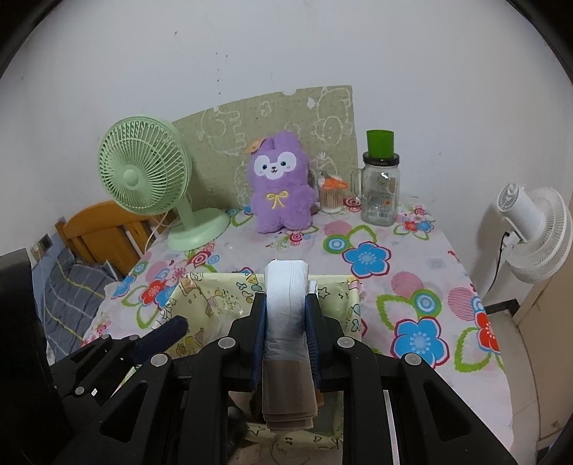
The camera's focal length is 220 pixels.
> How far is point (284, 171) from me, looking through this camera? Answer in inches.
16.8 inches.
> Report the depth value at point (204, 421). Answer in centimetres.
4.2 centimetres.
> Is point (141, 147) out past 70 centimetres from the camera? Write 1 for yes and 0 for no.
0
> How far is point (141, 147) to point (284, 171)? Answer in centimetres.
27.9 centimetres.
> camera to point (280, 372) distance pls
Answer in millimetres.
98 millimetres.
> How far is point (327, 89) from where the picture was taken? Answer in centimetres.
39.1 centimetres.
